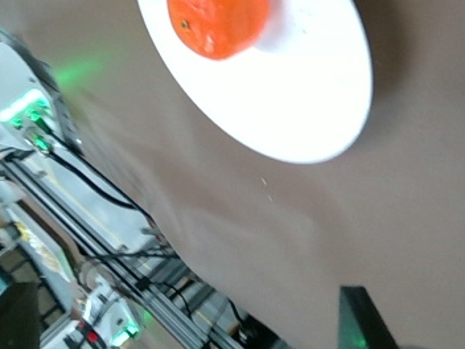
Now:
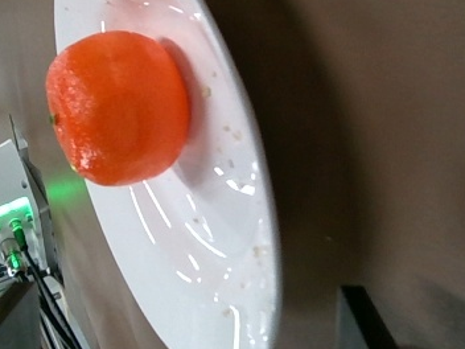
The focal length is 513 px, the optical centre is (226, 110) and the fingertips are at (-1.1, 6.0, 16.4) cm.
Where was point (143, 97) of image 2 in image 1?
[248, 0]
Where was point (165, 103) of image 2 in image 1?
[259, 1]
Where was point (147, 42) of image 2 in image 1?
out of view
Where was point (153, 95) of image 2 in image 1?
out of view
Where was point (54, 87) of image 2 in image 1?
[184, 2]
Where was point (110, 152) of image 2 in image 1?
[232, 38]
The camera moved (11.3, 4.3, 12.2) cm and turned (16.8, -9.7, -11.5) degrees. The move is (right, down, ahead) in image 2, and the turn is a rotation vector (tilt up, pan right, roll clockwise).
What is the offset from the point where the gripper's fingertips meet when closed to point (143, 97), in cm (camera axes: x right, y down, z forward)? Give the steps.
In image 1: (248, 0)
Lens distortion: small
Without the rotation = (248, 0) rotated by (-16.8, 9.7, 11.5) degrees = (342, 166)
Disparity in x = 342 - 143 = 199 px
Pixels from centre = 342 - 226 = 116 px
Depth = (focal length · move right - pixels from centre · move ahead) / disparity = (513 · 11.3 - 116 · 12.2) / 199 = (5796.9 - 1415.2) / 199 = 4381.7 / 199 = 22.0 cm
Right of the camera = (x - centre x) · depth / focal length = (143 - 226) · 22.0 / 513 = -3.6 cm
Down from the camera = (y - centre y) · depth / focal length = (97 - 110) · 22.0 / 513 = -0.6 cm
From the fingertips = (right, down, depth) - fingertips = (-3.6, -0.6, 22.0) - (-1.1, 6.0, 16.4) = (-2.5, -6.6, 5.6) cm
Between the fingers? no
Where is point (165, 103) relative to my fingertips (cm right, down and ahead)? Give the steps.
In image 1: (259, 1)
Lens distortion: small
Without the rotation = (259, 1) rotated by (-16.8, 9.7, 11.5) degrees = (353, 169)
Disparity in x = 353 - 165 = 188 px
Pixels from centre = 353 - 226 = 127 px
Depth = (focal length · move right - pixels from centre · move ahead) / disparity = (513 · 11.3 - 127 · 12.2) / 188 = (5796.9 - 1549.4) / 188 = 4247.5 / 188 = 22.6 cm
Right of the camera = (x - centre x) · depth / focal length = (165 - 226) · 22.6 / 513 = -2.7 cm
Down from the camera = (y - centre y) · depth / focal length = (103 - 110) · 22.6 / 513 = -0.3 cm
From the fingertips = (right, down, depth) - fingertips = (-2.7, -0.3, 22.6) - (-1.1, 6.0, 16.4) = (-1.6, -6.3, 6.2) cm
Between the fingers? no
